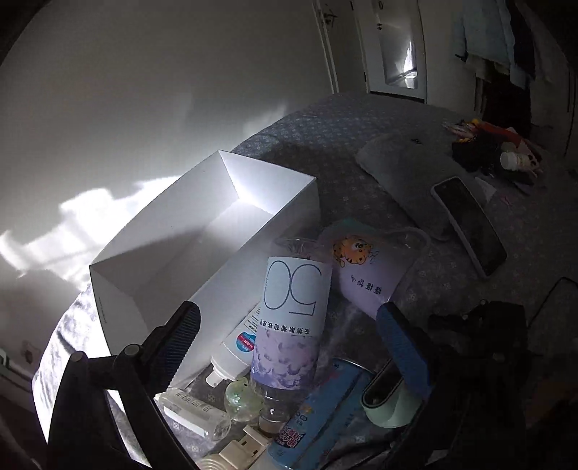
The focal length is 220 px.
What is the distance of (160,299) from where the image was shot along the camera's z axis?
0.32 metres

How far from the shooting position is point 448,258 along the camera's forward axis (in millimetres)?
269

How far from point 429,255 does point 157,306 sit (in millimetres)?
426

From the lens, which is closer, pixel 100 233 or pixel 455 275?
pixel 455 275

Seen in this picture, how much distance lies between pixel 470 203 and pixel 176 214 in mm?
493

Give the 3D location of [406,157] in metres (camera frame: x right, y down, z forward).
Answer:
(0.234, -0.178, 0.376)

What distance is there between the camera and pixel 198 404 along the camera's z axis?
19.3 centimetres

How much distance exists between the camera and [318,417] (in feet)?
0.55

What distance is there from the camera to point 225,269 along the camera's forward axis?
194mm

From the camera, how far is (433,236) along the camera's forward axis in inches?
11.45

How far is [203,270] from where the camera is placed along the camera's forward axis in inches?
13.32

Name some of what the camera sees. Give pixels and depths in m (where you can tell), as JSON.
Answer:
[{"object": "labelled bottle", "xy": [292, 325]}, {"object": "purple mug", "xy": [368, 278], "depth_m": 0.214}, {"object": "white box", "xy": [289, 224], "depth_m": 0.243}]

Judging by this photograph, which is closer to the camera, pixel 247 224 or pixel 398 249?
pixel 398 249

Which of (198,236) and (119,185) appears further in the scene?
(119,185)

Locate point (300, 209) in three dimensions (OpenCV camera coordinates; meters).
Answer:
(0.013, -0.042, 0.249)

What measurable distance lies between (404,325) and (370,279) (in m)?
0.13

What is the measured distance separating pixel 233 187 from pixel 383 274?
0.31m

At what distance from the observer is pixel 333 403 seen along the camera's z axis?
174 millimetres
